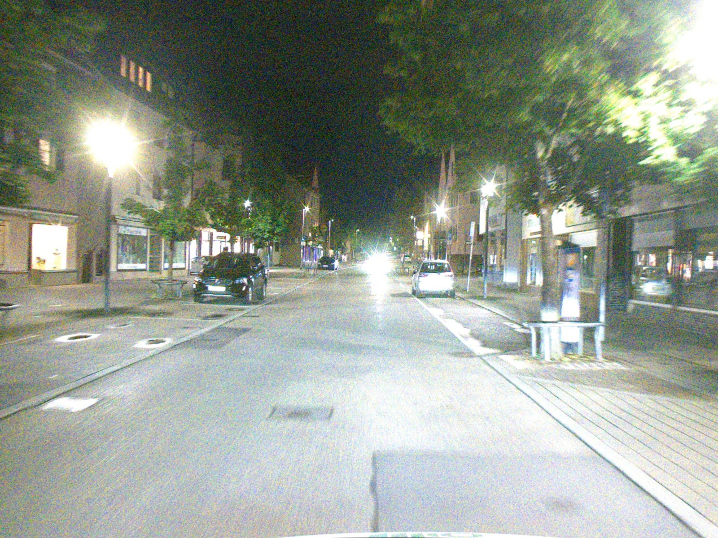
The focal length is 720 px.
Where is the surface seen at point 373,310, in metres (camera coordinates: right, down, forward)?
(0.46, 1.24, 22.97)

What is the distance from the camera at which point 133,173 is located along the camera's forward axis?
129ft

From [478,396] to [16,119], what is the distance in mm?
8310

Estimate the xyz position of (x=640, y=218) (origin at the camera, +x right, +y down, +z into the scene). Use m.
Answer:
(7.85, -1.35, 19.88)

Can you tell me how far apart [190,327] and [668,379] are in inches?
433

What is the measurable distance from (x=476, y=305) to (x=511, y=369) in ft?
48.4

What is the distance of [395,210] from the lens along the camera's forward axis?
2532 inches

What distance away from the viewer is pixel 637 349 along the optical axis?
41.8 feet

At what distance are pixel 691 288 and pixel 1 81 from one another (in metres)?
16.1

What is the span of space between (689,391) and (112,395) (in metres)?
6.67

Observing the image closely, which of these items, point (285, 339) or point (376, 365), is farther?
point (285, 339)

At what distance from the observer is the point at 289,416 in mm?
7427

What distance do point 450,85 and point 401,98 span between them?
140 cm

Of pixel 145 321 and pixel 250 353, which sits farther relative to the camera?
pixel 145 321

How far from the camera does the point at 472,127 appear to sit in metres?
14.9

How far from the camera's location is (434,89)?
1235 centimetres

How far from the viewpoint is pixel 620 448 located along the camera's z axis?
19.9ft

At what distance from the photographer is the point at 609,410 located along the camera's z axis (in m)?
7.61

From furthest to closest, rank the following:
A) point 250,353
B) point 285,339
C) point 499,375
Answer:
point 285,339, point 250,353, point 499,375

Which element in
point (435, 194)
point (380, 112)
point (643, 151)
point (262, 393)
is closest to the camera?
point (262, 393)

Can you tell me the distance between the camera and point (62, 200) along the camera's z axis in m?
31.8

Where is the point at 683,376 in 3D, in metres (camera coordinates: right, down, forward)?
(4.34, 1.38, 9.53)

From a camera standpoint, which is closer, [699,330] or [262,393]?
[262,393]
